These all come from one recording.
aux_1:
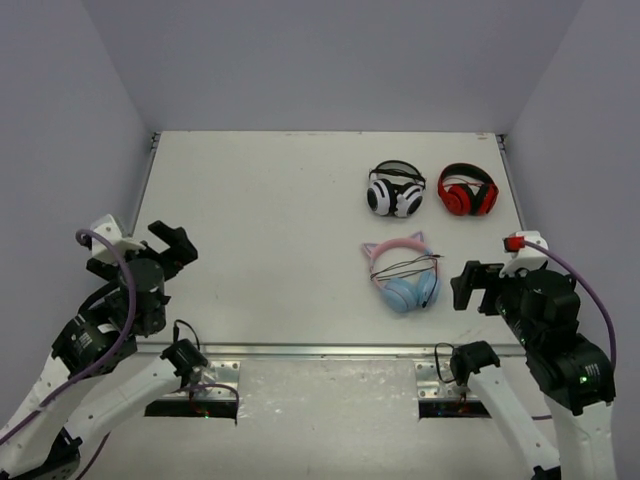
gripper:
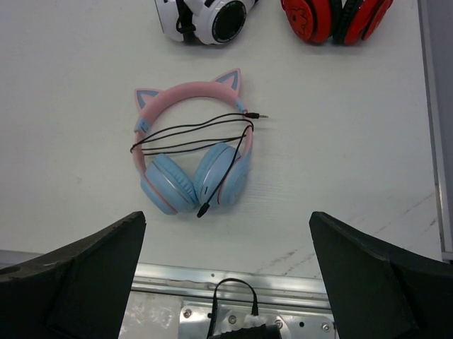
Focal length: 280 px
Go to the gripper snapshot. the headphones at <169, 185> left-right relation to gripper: Left
